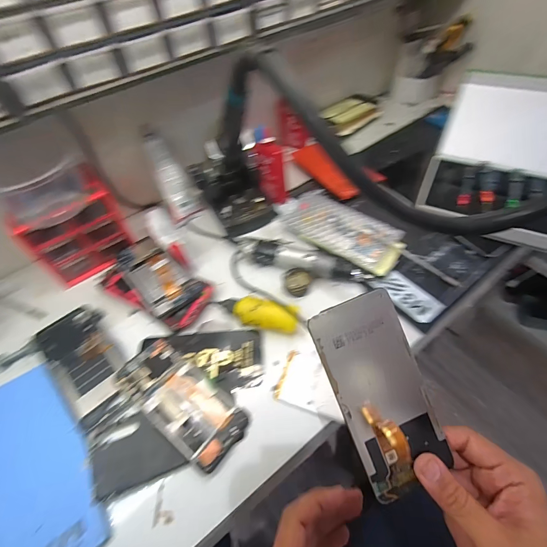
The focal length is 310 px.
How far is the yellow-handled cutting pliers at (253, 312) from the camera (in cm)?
40.2
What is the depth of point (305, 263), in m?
0.436
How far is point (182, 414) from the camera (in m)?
0.346
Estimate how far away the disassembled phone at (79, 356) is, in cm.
39.1
